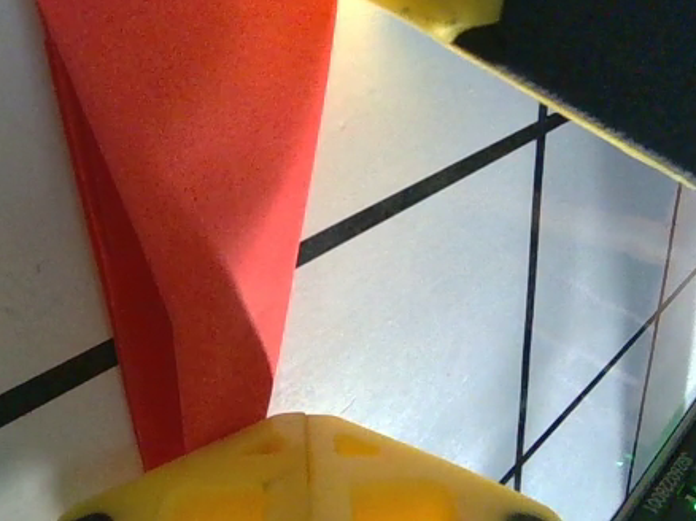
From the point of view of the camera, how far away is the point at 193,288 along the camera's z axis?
0.080 metres

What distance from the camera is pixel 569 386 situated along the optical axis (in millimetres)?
201

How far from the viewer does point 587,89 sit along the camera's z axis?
5.0cm

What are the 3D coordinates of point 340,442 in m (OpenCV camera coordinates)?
(-0.001, 0.023, 0.083)

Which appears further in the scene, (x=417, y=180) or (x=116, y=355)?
(x=417, y=180)

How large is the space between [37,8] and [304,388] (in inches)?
2.81

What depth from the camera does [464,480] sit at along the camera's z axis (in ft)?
0.245

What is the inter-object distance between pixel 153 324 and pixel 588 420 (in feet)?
0.617

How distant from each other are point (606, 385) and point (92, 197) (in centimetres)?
20.7

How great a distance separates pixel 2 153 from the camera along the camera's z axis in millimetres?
60

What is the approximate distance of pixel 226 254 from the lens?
0.082m

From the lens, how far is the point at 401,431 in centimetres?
13.4

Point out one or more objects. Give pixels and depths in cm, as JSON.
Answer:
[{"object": "paper", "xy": [197, 102], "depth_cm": 7.2}]

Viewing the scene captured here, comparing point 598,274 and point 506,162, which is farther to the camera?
point 598,274

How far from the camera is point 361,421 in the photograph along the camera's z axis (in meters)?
0.123

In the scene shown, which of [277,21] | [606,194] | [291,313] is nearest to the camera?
[277,21]

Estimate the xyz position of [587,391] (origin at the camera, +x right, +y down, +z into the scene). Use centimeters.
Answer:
(7.7, 4.2, 21.6)

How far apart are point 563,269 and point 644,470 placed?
18.9 centimetres
